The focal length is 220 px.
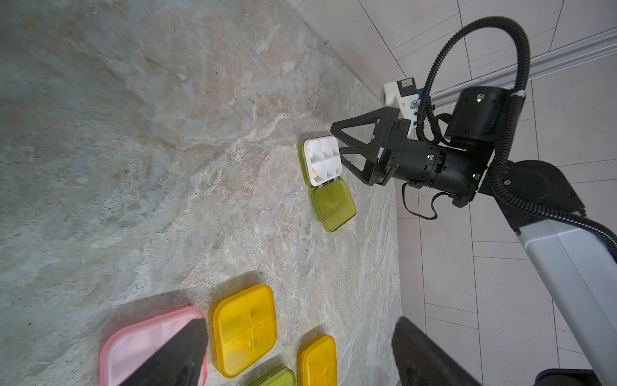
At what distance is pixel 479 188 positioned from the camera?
1.003 ft

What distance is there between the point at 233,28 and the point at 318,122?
16.9 centimetres

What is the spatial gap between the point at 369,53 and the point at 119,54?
1.455 ft

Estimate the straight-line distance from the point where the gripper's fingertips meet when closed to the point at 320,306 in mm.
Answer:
266

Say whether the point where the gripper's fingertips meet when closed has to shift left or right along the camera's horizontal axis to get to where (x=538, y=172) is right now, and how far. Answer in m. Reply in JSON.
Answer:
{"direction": "right", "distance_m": 0.253}

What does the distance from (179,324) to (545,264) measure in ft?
1.30

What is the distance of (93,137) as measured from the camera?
0.511 ft

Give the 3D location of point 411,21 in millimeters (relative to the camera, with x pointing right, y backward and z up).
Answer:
(200, -384, 303)

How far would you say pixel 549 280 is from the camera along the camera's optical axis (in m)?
0.25

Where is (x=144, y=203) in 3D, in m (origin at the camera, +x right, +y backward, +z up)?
(-0.126, -0.175, 0.000)

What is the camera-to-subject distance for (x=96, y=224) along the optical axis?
6.05 inches

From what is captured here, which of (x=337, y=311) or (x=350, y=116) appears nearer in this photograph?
(x=337, y=311)

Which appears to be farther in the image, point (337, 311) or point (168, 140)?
point (337, 311)

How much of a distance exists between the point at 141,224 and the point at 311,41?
0.36m

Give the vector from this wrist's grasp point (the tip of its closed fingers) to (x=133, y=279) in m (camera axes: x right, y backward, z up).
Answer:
(-0.129, -0.071, -0.005)

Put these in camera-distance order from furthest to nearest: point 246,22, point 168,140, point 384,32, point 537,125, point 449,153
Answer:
point 537,125
point 384,32
point 449,153
point 246,22
point 168,140

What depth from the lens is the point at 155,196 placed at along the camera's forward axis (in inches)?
7.16

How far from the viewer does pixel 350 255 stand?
0.41 metres

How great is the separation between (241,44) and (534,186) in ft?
1.18

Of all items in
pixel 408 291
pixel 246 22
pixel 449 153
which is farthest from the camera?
pixel 408 291

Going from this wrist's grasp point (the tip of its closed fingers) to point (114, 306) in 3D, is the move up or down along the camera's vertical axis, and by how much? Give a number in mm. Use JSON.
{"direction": "down", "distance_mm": 20}

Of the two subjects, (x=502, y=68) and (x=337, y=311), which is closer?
(x=337, y=311)

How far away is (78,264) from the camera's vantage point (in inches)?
5.73

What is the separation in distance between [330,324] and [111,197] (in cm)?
33.5

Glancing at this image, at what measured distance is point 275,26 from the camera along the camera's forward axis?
11.93 inches

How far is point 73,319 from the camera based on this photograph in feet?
0.47

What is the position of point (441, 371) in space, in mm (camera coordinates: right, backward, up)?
(42, -64, -47)
